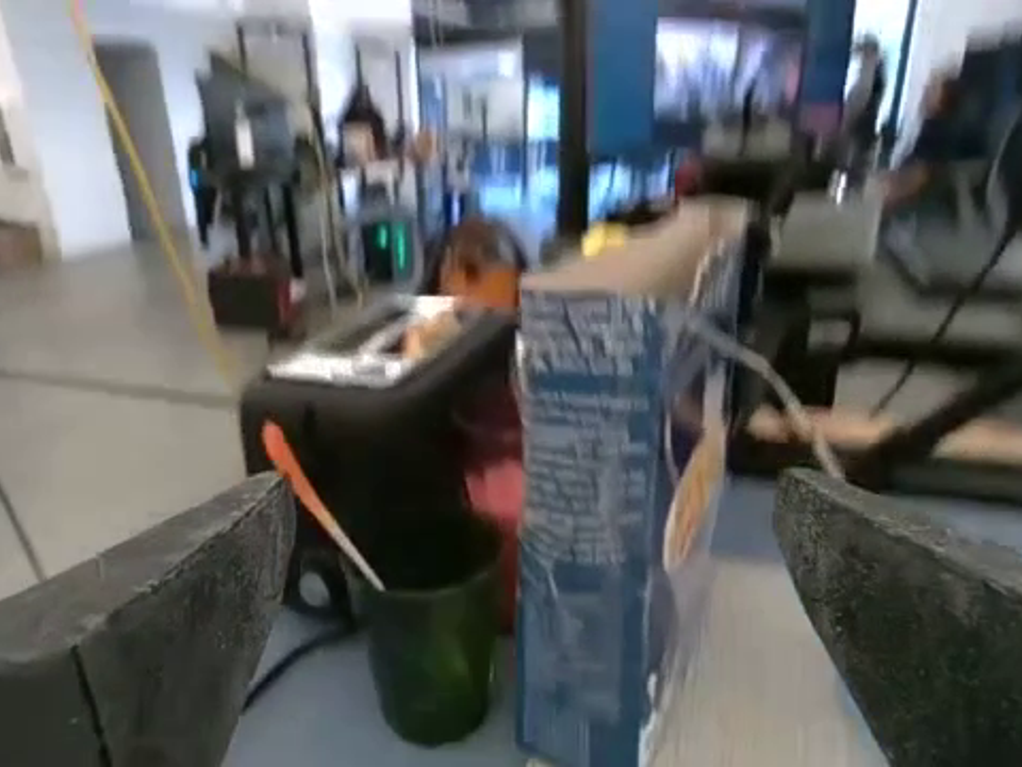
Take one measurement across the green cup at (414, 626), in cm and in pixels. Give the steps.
Actual size ≈ 7.0 cm
Edges: (367, 624), (497, 630)
Size in the image = sqrt((497 - 367)^2 + (630 - 624)^2) = 130 px
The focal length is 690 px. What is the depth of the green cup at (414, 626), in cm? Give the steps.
Distance from the camera = focal length * actual size / size in the image = 690 * 7.0 / 130 = 37.2 cm
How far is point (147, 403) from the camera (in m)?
3.127
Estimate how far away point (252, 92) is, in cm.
395.7
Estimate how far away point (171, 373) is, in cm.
348.0
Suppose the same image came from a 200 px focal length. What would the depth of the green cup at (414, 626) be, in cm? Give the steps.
Distance from the camera = focal length * actual size / size in the image = 200 * 7.0 / 130 = 10.8 cm
